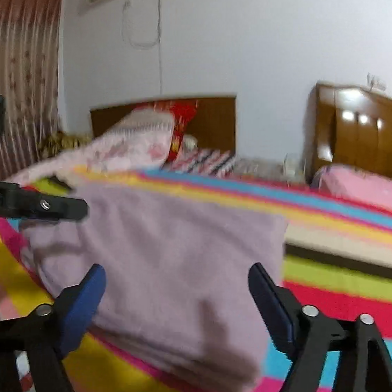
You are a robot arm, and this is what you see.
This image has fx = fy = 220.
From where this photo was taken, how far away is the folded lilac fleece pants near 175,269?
around 0.19 meters

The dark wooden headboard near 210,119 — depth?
around 1.59 meters

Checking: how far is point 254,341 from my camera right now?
around 0.13 meters

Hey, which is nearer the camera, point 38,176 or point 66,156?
point 38,176

